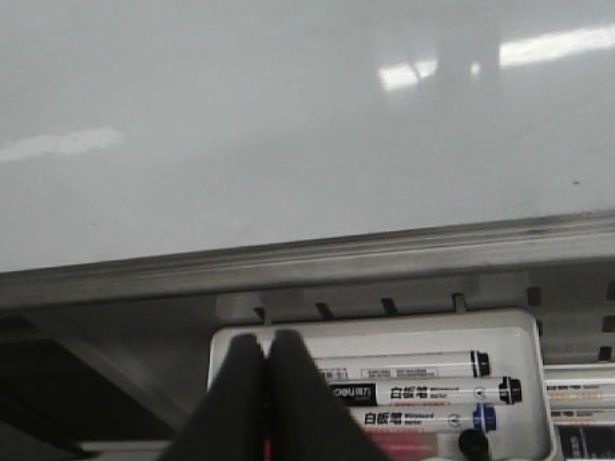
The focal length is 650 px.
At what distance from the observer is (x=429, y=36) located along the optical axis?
0.243m

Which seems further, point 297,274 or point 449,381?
point 449,381

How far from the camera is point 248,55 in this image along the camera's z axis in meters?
0.260

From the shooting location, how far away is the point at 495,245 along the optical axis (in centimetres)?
25.6

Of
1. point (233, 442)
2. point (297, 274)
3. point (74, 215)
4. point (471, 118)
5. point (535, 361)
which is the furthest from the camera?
point (535, 361)

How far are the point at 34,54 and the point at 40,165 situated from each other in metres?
0.050

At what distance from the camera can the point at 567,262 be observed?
0.251 meters

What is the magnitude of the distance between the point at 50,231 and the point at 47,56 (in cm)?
8.2

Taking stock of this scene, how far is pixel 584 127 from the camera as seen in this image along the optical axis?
239mm

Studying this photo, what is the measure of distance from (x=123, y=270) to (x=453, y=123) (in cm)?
16.2

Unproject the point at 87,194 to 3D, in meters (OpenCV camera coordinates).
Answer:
(-0.101, -0.017, 0.296)

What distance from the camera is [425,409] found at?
0.398 meters

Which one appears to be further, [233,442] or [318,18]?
[318,18]

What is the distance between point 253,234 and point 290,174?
0.106 feet

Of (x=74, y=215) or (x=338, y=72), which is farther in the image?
(x=74, y=215)

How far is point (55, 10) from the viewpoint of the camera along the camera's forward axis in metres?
0.274

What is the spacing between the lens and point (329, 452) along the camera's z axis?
77mm

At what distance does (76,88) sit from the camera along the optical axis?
28.2cm

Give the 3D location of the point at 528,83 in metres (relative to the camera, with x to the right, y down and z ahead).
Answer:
(0.079, -0.053, 0.239)

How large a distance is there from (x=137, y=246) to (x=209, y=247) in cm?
3.6

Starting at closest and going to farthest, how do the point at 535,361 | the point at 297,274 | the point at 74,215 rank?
the point at 297,274 < the point at 74,215 < the point at 535,361

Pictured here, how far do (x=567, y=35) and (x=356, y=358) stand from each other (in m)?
0.245

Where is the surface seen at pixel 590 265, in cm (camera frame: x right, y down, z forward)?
(10.4, 1.3, 25.2)
